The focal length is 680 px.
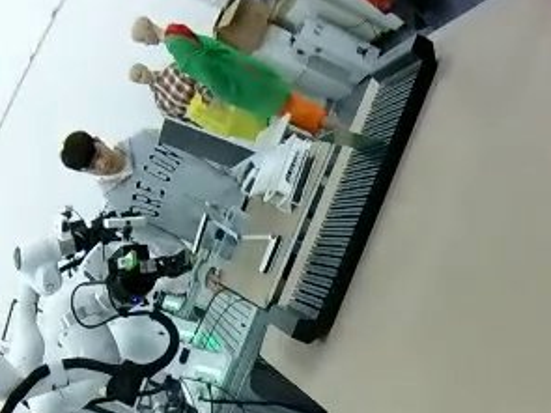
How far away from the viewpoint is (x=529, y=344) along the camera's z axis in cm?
48.1

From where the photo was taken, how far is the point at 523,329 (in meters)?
0.496

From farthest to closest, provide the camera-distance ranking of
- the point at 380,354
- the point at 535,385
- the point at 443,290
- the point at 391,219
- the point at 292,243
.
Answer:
1. the point at 292,243
2. the point at 391,219
3. the point at 380,354
4. the point at 443,290
5. the point at 535,385

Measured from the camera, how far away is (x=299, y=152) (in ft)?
7.932

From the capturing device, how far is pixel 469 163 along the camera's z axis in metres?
0.730

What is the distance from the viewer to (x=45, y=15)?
5180 mm

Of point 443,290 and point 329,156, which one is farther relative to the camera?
point 329,156

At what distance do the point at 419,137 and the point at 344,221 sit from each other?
16.9 centimetres

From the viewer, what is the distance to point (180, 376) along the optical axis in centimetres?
221.6

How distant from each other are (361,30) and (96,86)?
2.181 metres

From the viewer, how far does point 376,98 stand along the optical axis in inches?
44.48

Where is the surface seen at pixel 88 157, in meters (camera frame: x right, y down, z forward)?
(-0.833, -0.221, 2.915)

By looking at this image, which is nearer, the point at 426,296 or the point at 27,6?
the point at 426,296

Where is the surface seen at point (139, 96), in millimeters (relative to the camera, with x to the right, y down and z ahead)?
(-1131, -915, 5442)

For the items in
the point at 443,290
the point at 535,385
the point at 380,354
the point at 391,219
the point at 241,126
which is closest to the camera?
the point at 535,385

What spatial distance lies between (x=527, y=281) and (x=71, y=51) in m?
5.270

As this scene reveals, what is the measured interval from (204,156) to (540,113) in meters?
2.441

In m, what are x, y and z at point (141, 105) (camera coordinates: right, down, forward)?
(-1.118, -0.840, 5.465)

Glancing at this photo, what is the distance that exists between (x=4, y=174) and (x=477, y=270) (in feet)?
16.929

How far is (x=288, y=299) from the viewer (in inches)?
45.66

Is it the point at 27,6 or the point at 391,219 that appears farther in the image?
the point at 27,6

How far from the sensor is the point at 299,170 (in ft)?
7.460

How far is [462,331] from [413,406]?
9.1 centimetres
